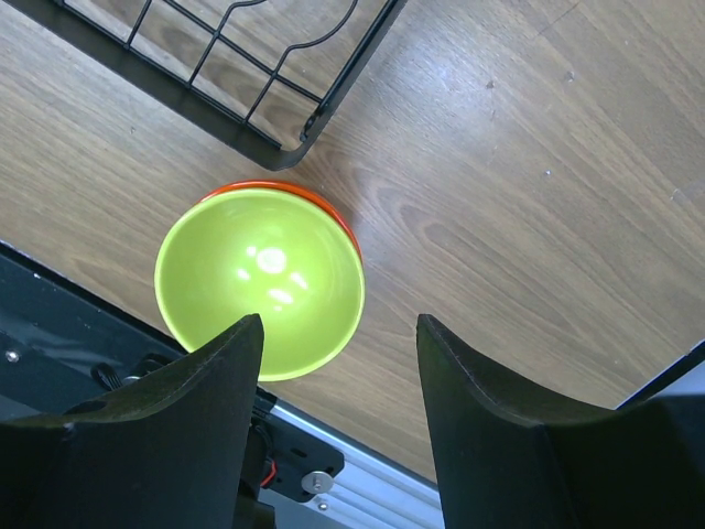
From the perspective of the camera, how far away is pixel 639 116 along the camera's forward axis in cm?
27.5

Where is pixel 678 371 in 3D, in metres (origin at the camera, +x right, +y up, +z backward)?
(0.299, -0.098, -0.396)

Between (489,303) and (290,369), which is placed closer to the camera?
(290,369)

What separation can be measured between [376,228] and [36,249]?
241 millimetres

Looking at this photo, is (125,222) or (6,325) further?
(6,325)

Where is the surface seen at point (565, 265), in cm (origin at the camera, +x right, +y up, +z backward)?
(15.6, 0.1, -31.9)

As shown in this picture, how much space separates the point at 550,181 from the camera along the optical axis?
29.2 cm

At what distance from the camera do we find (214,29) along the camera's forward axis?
247 millimetres

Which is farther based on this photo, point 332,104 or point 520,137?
point 520,137

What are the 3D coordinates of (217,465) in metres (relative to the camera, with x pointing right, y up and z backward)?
(-0.032, -0.046, -0.099)

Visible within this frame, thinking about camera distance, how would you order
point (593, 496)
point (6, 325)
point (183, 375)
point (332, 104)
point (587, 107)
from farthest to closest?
point (6, 325) → point (587, 107) → point (332, 104) → point (183, 375) → point (593, 496)

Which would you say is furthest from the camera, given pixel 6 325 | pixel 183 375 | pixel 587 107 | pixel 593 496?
pixel 6 325

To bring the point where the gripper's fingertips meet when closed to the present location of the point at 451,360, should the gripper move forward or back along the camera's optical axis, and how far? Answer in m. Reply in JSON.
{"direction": "back", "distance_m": 0.050}

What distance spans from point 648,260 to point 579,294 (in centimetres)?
5.4

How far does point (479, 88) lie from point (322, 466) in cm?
33.8

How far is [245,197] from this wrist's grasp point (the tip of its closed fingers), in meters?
0.101

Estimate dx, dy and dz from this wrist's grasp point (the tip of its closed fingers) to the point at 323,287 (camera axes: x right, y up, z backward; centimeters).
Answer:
(-1.4, 0.7, -11.7)

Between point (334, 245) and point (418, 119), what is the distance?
10.0cm

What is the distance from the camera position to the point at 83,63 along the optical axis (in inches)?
10.00

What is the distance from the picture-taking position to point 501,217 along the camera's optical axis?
0.302 meters

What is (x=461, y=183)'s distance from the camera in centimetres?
29.1

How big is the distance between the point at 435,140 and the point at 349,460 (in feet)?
0.952

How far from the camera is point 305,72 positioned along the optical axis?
25.9 cm

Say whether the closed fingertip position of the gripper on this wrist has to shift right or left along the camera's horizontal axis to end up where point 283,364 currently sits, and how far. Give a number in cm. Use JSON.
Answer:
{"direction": "left", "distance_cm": 3.6}

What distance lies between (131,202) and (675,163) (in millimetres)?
368

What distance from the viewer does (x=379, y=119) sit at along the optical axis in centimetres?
27.2

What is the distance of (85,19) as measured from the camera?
23.0 centimetres
